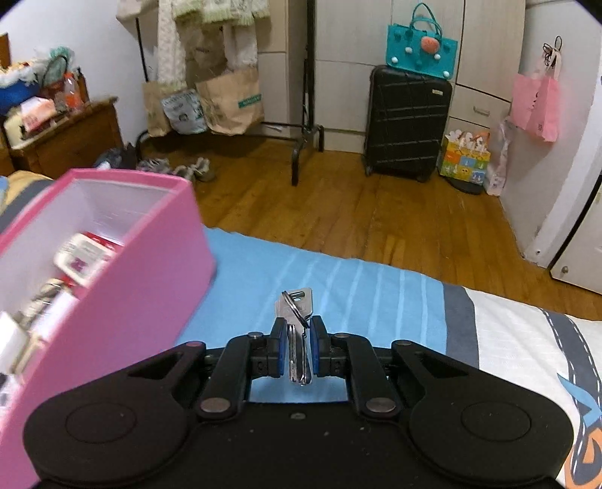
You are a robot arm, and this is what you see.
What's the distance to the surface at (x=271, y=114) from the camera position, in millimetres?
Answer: 1420 millimetres, roughly.
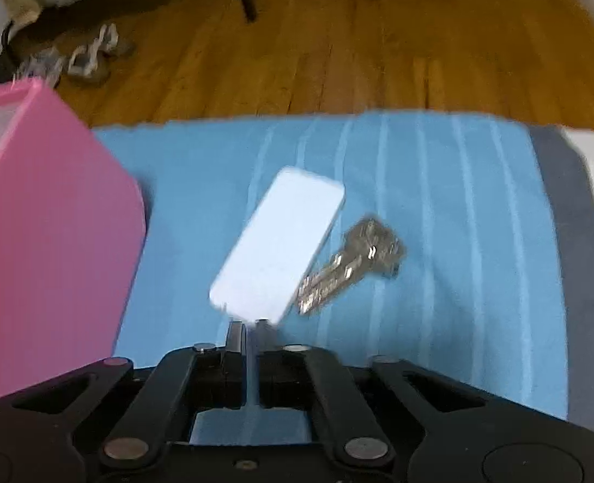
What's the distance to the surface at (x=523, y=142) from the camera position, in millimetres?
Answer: 207 millimetres, roughly.
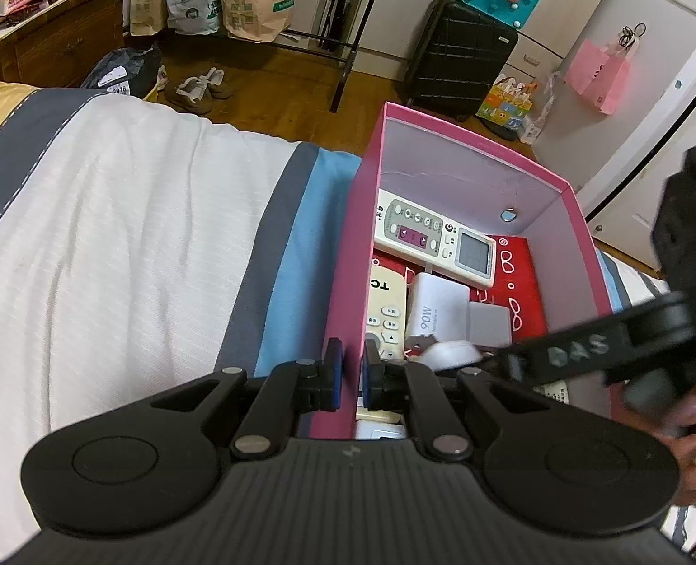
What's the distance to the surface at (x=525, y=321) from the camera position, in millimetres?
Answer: 280 millimetres, roughly.
